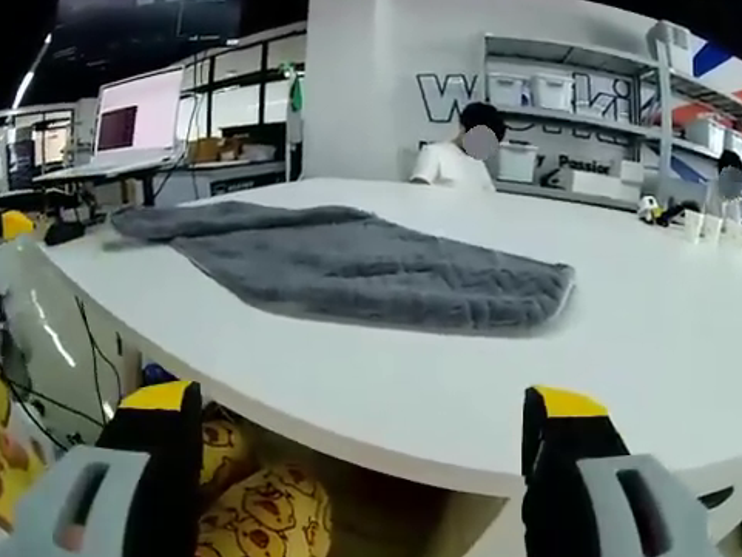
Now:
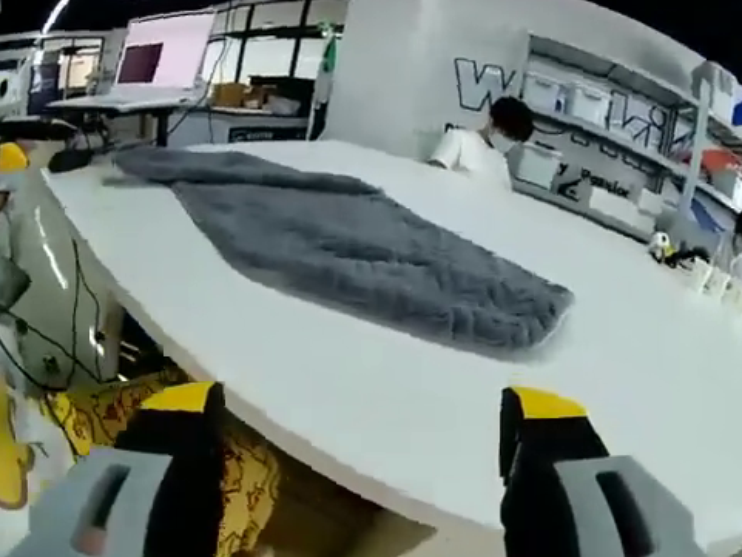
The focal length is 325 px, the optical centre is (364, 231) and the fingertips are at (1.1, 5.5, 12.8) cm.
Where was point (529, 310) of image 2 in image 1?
[536, 288]
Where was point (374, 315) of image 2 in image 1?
[392, 322]
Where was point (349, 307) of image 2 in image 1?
[367, 320]
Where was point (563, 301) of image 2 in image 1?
[566, 275]
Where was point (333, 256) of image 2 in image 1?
[343, 278]
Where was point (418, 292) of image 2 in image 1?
[430, 294]
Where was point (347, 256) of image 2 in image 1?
[356, 276]
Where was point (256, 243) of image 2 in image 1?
[267, 279]
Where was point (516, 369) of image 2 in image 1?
[533, 344]
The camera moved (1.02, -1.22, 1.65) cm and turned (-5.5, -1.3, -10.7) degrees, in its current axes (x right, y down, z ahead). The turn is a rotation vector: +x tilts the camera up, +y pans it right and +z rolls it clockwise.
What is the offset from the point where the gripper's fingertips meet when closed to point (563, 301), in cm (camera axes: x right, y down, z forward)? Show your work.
Same point in image 1: (566, 275)
Lens distortion: too large to triangulate
Depth ≈ 28.0 cm
Right of the camera ≈ 20.2 cm
Down from the camera ≈ 7.1 cm
Offset = (right, down, depth) - fingertips = (20.2, 7.1, 28.0) - (1.1, 5.5, 12.8) = (19.1, 1.6, 15.2) cm
Would closing now pinch that exact spot? no
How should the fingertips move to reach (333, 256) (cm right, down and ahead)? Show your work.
Same point in image 1: (343, 278)
Lens distortion: small
Without the rotation = (343, 278) rotated by (5.5, 1.3, 10.7) degrees = (345, 243)
Parallax in y = 243 - 256 = -13 px
Pixels from centre = 243 - 231 = 12 px
Depth = (focal length × move down - pixels from centre × move ahead) / parallax = (325 × (-1.22) - 12 × 1.65) / (-13) = (-396.5 - 19.8) / (-13) = -416.3 / (-13) = 32.0 cm
Right of the camera = (x - centre x) × depth / focal length = (333 - 364) × 32.0 / 325 = -3.1 cm
Down from the camera = (y - centre y) × depth / focal length = (256 - 231) × 32.0 / 325 = 2.5 cm
Offset = (right, down, depth) - fingertips = (-3.1, 2.5, 32.0) - (1.1, 5.5, 12.8) = (-4.2, -3.0, 19.2) cm
Would closing now pinch that exact spot? no
